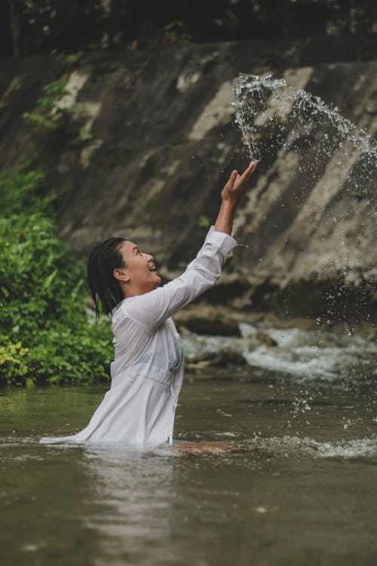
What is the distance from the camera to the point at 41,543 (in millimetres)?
3053

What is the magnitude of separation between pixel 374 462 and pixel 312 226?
25.9 ft

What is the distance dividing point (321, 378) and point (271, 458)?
15.8 feet

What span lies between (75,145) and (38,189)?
1239 millimetres

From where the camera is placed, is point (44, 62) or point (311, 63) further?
point (44, 62)

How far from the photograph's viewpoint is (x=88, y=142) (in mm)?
16422

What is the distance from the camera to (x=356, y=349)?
36.6 feet

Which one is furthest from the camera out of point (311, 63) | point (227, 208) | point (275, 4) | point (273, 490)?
point (275, 4)

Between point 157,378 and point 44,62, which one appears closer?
point 157,378

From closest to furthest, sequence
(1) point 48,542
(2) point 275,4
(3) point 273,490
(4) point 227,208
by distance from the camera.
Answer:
(1) point 48,542
(3) point 273,490
(4) point 227,208
(2) point 275,4

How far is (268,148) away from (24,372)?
649 cm

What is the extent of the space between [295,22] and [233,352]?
33.7 feet

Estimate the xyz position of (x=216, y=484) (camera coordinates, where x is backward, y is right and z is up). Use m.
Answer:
(-4.05, 0.13, -0.96)

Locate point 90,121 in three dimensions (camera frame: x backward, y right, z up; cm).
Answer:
(-1669, -192, 317)

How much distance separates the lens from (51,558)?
2889mm

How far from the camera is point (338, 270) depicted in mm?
12078

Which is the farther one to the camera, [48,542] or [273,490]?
[273,490]

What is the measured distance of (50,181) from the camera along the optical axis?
16.2m

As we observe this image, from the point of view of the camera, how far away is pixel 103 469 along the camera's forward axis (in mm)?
4320

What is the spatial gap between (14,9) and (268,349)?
41.2ft

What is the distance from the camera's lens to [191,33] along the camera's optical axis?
61.3 ft

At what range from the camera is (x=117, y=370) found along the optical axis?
5020mm

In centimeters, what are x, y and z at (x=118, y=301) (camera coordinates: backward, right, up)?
(-505, -42, -11)
